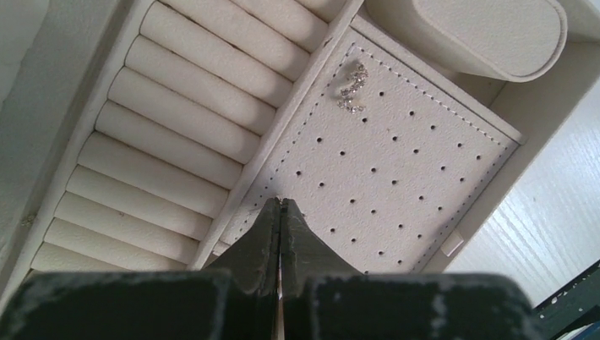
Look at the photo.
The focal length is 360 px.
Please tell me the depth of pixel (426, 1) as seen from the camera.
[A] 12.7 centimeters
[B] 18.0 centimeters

[A]

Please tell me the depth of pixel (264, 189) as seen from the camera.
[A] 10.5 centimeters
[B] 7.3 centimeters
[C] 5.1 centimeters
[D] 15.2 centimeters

[D]

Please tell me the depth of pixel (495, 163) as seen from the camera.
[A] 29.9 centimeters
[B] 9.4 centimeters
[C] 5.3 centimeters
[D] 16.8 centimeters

[D]

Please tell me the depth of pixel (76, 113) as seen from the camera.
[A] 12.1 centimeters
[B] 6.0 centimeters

[A]

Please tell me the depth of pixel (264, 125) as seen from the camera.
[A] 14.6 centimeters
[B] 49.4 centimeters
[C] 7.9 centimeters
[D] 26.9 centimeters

[A]

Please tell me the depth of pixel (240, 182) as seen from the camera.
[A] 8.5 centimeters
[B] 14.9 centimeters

[B]

